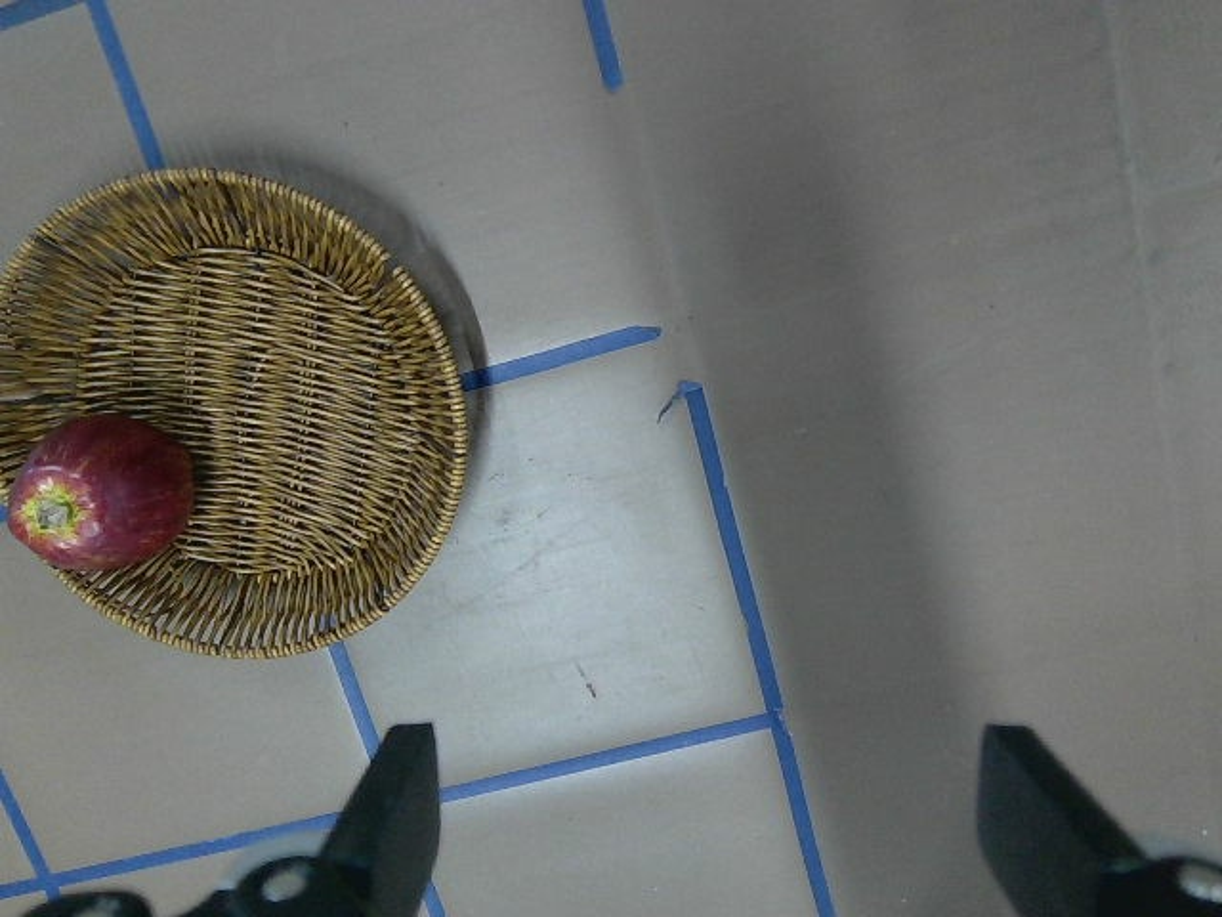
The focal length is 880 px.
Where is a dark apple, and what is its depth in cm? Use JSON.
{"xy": [102, 493], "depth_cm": 41.3}
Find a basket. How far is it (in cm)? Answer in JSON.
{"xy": [251, 287], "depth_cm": 45.4}
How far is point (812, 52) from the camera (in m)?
0.434
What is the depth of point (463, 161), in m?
0.447
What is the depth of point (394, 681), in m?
0.508
